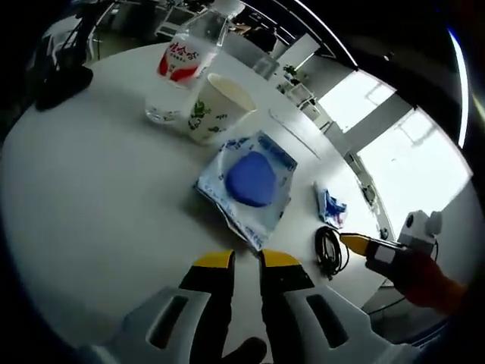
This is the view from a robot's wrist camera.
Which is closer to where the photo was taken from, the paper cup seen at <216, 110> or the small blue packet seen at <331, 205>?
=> The paper cup.
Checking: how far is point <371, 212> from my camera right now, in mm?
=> It's roughly 1183 mm from the lens.
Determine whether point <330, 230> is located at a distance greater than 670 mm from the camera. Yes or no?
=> no
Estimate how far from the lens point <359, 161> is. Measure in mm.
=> It's roughly 2363 mm from the lens.
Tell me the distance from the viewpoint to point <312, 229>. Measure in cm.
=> The camera is 27.4 cm from point <312, 229>.
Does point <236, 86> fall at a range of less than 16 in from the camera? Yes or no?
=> yes
